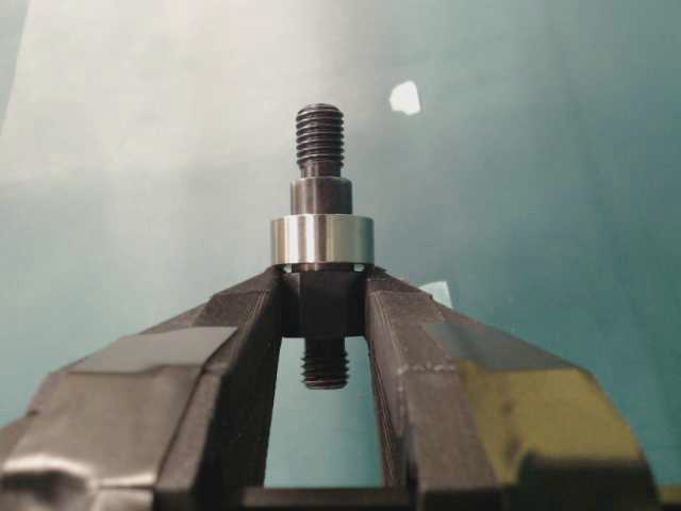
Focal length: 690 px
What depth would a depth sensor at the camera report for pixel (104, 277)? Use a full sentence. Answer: The z-distance from the camera to pixel (104, 277) is 10.2 inches.
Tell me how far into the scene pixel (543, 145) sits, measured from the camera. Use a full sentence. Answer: Measured from the camera, pixel (543, 145) is 10.0 inches away.
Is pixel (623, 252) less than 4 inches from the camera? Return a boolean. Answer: False
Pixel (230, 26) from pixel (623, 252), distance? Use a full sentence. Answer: Taking depth into account, pixel (230, 26) and pixel (623, 252) are 7.5 inches apart.
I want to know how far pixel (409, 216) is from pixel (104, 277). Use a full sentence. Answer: Between pixel (409, 216) and pixel (104, 277), the distance is 4.6 inches.
